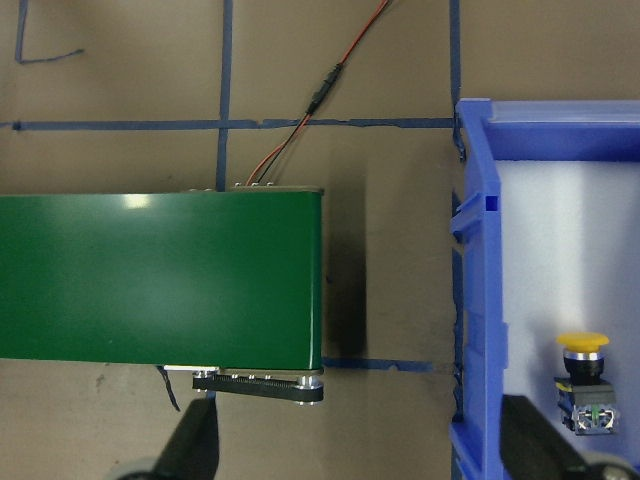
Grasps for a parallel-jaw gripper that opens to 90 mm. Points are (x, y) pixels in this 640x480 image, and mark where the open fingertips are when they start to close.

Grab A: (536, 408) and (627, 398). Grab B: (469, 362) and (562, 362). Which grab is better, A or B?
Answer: A

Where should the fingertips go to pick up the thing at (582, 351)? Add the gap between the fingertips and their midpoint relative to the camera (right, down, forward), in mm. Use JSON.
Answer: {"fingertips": [[539, 383], [613, 378]], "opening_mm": 60, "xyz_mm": [213, 118, 390]}

